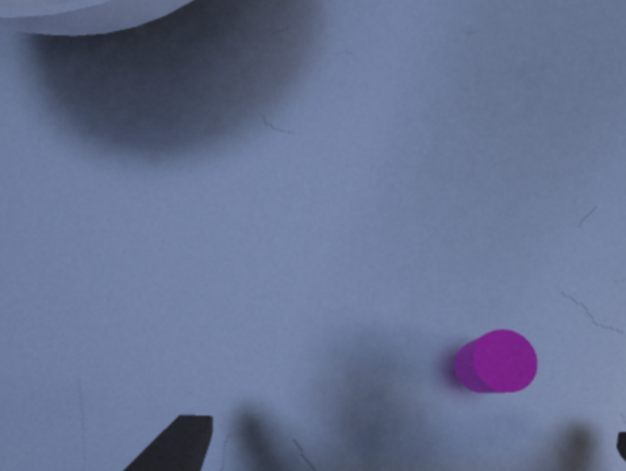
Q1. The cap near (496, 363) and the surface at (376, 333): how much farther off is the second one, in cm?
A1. 3.1 centimetres

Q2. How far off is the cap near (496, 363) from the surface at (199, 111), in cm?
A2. 12.0 centimetres

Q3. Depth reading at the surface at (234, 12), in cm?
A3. 18.4 centimetres

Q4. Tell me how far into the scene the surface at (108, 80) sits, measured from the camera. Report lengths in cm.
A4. 18.1 centimetres

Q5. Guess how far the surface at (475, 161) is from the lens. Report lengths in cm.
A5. 15.9 centimetres

